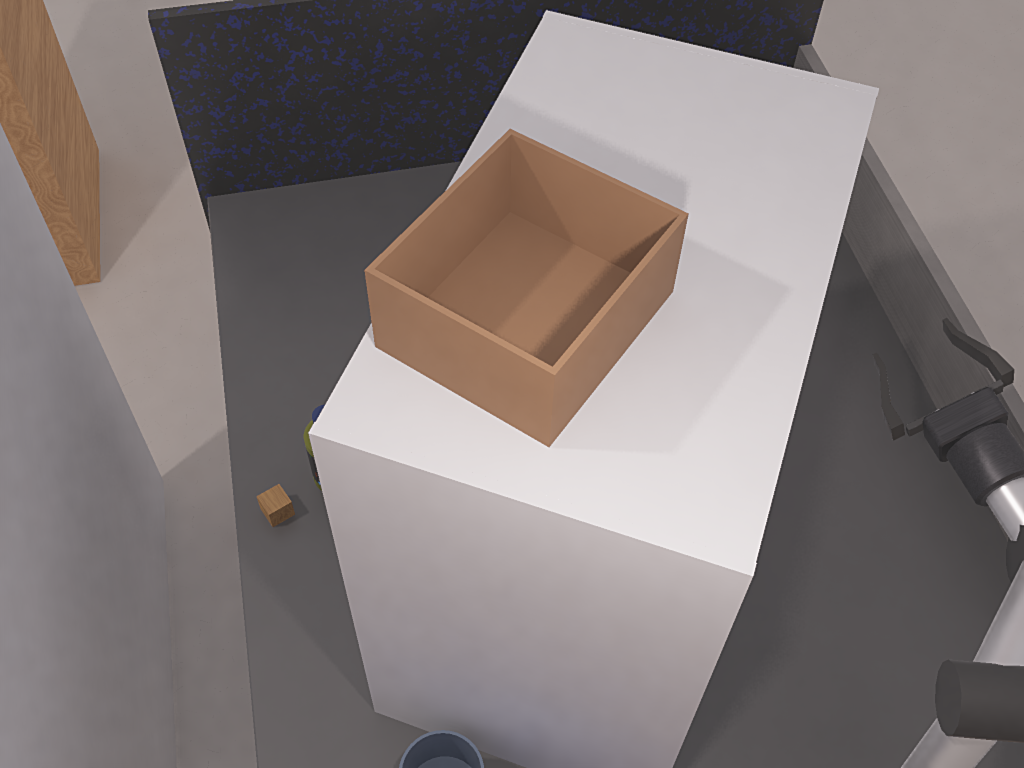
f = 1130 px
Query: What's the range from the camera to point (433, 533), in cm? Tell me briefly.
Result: Roughly 83.6 cm from the viewpoint.
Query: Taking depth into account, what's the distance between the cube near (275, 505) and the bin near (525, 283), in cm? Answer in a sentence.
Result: The distance is about 60.5 cm.
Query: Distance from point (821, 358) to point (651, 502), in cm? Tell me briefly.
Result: About 84.4 cm, straight-line.
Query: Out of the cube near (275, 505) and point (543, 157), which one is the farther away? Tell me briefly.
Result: Looks like the cube near (275, 505).
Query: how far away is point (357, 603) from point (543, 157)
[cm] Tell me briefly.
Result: Estimated: 42.9 cm.
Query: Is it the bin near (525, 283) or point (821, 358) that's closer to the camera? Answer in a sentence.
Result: The bin near (525, 283) sits closer.
